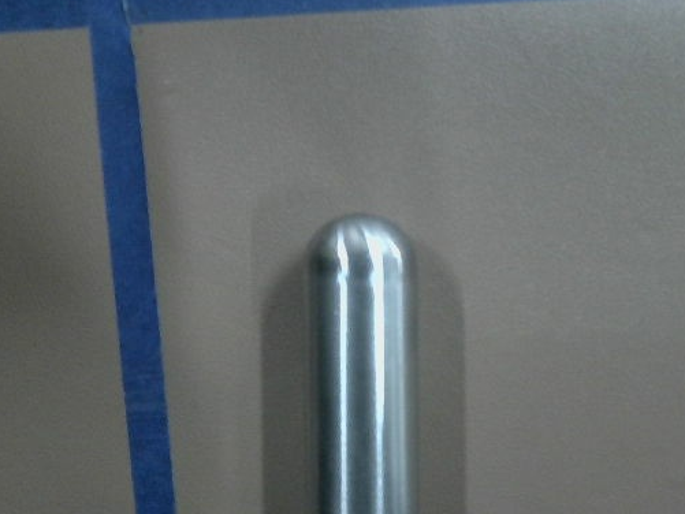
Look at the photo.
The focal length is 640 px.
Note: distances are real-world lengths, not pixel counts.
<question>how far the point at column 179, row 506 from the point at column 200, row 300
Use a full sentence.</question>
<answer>The direct distance between the point at column 179, row 506 and the point at column 200, row 300 works out to 51 millimetres.</answer>
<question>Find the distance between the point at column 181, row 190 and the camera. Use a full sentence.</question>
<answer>By my estimate, the point at column 181, row 190 is 148 millimetres from the camera.</answer>
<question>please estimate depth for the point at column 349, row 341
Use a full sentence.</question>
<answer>The point at column 349, row 341 is at a depth of 135 millimetres.</answer>
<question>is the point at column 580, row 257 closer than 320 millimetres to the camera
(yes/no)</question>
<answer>yes</answer>
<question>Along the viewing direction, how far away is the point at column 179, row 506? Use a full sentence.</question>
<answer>From where the picture was taken, the point at column 179, row 506 is about 154 millimetres away.</answer>
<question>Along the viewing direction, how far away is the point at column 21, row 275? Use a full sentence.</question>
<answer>The point at column 21, row 275 appears at a camera distance of 151 millimetres.</answer>
